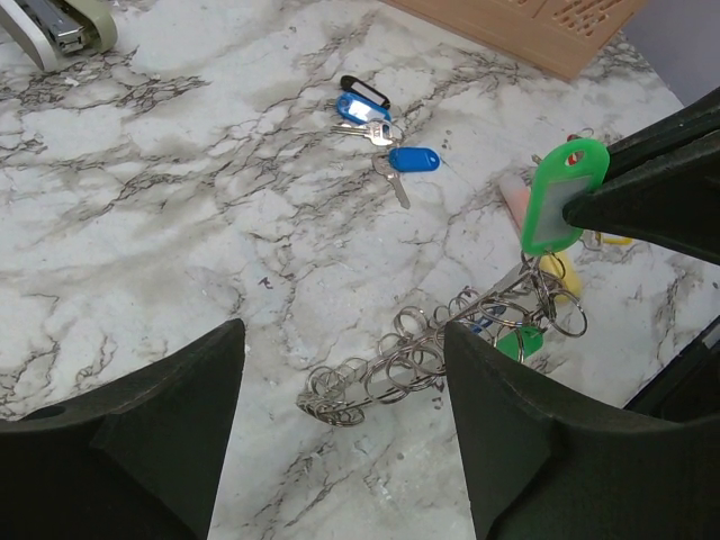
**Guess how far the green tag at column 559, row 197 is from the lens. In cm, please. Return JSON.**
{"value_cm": 13.8}

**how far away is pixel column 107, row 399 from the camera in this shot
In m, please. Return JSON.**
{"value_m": 0.083}

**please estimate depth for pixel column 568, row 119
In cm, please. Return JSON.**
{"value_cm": 46.9}

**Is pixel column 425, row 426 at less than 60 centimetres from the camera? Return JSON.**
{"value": true}

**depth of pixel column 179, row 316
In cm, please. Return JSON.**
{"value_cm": 26.6}

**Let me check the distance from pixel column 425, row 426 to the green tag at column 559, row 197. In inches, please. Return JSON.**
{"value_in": 7.7}

